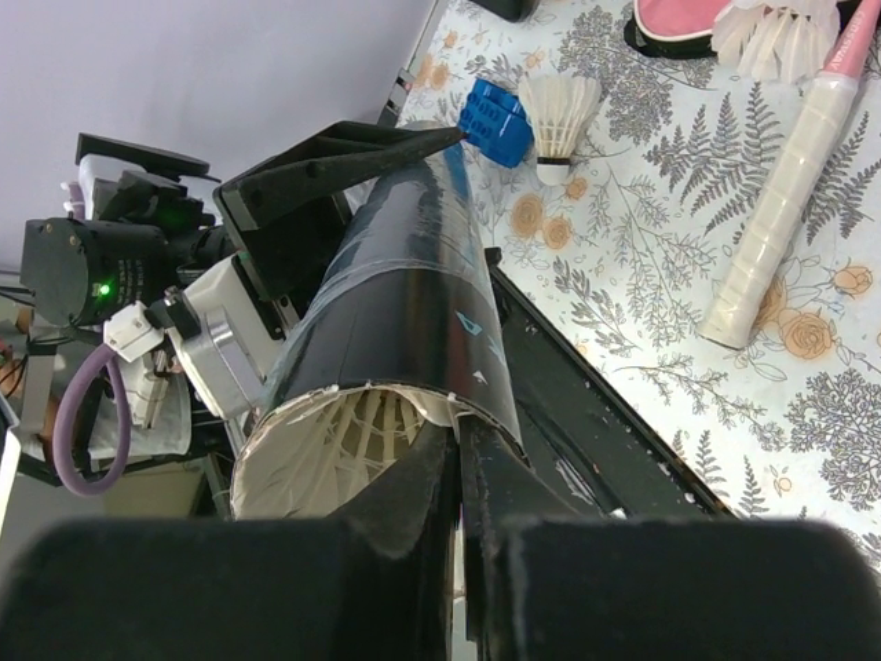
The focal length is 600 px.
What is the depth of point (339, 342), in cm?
13.4
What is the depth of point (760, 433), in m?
0.369
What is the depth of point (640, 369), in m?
0.435
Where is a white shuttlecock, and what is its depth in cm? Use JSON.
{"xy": [558, 97], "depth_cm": 45.3}
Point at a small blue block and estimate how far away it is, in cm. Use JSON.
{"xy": [493, 117], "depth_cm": 51.5}
